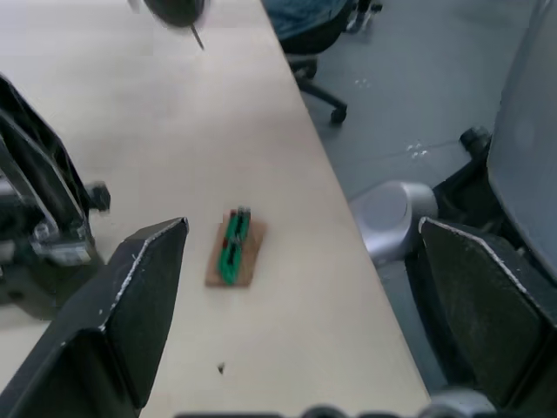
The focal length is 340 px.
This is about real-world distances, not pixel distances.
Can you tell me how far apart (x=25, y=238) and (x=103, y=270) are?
105 mm

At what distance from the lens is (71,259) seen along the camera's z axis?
15.9 centimetres

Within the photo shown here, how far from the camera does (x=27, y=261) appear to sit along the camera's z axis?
0.486ft

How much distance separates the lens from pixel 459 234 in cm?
8.3

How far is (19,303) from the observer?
0.167 m

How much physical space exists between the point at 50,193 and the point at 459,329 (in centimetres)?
14.7

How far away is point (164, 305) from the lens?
3.12 inches

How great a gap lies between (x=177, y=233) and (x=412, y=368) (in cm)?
15.5

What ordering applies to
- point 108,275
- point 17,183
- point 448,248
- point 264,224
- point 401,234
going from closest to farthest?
point 108,275
point 448,248
point 17,183
point 264,224
point 401,234

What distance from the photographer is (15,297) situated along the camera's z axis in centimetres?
16.2

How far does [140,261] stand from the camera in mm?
69

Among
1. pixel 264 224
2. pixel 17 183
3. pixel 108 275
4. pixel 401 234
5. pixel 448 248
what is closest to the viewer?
pixel 108 275

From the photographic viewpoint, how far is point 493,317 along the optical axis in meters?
0.070

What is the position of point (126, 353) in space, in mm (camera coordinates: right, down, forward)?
(-28, 26, 62)

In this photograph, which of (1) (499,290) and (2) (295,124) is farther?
(2) (295,124)

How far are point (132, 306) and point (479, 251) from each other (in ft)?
0.237

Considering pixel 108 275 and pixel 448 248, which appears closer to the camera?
pixel 108 275

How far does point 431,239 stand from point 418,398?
0.120 m

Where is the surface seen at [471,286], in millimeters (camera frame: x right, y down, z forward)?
(43, 17, 78)

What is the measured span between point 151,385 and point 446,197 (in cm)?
46.1

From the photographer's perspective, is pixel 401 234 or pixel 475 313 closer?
pixel 475 313

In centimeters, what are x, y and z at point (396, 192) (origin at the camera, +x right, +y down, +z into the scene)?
(14.3, -2.1, 42.3)

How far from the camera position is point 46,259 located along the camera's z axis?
0.153 meters
